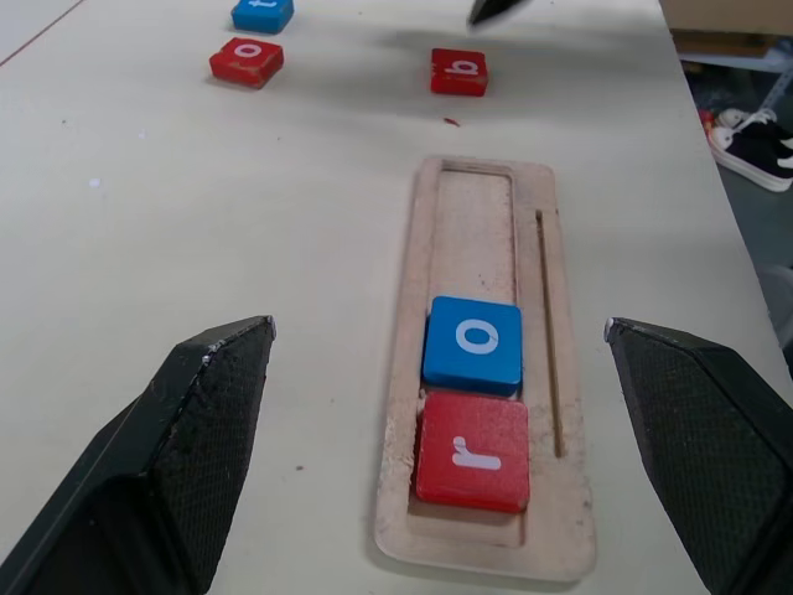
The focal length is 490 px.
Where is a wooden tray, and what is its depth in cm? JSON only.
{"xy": [473, 229], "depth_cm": 20.3}
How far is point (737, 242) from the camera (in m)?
0.21
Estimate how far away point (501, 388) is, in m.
0.15
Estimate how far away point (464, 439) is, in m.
0.14
